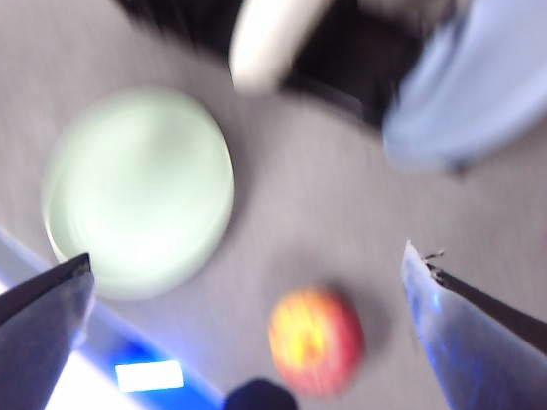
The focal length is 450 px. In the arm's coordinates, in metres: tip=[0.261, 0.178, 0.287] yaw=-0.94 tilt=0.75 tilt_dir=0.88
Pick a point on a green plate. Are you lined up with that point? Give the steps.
Green plate: at (138, 187)
Where the gripper would land if lowered vertically: (318, 316)
Offset right in the image ≈ -0.179 m
Offset up in the image ≈ 0.128 m
Image right, in the arm's axes = (cos(yaw), sin(yaw)) = (cos(-0.94), sin(-0.94)) = (0.590, -0.808)
Image up, in the arm's axes = (-sin(yaw), cos(yaw)) = (0.808, 0.590)
Move = offset right × image right + offset up × image up = -0.179 × (0.590, -0.808) + 0.128 × (0.808, 0.590) = (-0.002, 0.220) m
New position = tip + move = (0.261, 0.178) + (-0.002, 0.220) = (0.259, 0.398) m
Length of the move = √((-0.002)² + 0.220²) = 0.220 m
Lined up (within 0.02 m)? 0.220 ≥ 0.02, so no
